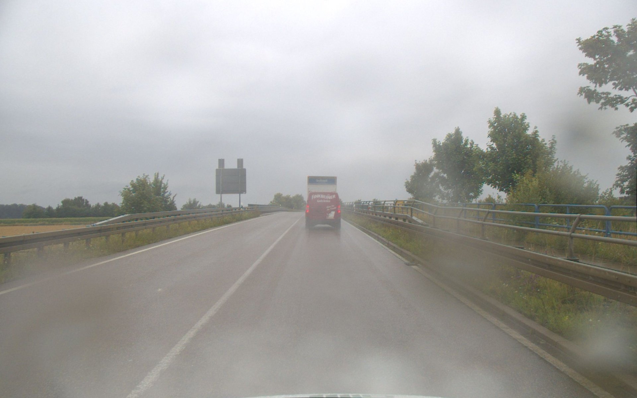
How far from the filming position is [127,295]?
27.4 feet

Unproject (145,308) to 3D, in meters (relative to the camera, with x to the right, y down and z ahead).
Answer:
(-2.47, 1.48, 7.40)

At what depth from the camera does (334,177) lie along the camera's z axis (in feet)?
151

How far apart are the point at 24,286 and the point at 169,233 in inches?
477

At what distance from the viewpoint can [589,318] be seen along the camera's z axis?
19.8ft

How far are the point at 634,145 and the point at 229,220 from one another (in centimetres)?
2553

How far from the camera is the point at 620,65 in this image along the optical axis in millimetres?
14976

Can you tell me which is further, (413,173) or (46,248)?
(413,173)

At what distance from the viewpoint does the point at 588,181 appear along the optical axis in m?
22.1

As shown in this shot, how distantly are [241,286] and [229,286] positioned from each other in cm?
24

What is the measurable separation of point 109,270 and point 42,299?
3.29 m

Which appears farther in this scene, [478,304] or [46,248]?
[46,248]

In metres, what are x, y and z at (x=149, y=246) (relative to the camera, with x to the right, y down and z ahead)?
(-5.38, 1.49, 16.50)

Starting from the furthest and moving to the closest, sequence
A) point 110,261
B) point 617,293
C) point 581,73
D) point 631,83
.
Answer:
1. point 581,73
2. point 631,83
3. point 110,261
4. point 617,293

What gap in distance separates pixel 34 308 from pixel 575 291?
729 cm

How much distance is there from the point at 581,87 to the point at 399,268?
26.4 ft

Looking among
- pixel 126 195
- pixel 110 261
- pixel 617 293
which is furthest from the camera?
pixel 126 195

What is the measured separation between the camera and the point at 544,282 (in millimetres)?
8135

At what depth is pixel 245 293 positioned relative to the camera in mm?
8692

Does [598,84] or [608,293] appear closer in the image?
[608,293]

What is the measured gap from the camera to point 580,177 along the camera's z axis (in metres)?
21.6

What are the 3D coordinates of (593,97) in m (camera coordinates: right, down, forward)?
(7.76, -2.70, 15.40)

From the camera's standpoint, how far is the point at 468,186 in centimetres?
3736
